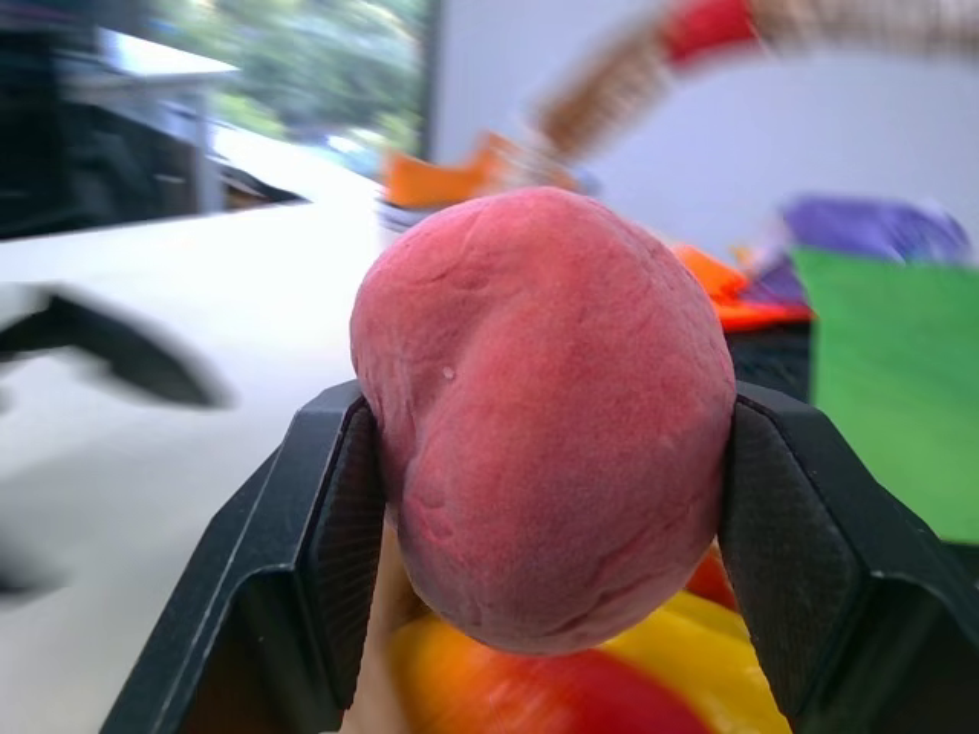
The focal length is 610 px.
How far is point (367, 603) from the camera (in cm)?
7.9
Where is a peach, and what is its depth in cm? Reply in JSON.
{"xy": [543, 413], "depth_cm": 7.3}
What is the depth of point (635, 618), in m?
0.09
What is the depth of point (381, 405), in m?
0.08
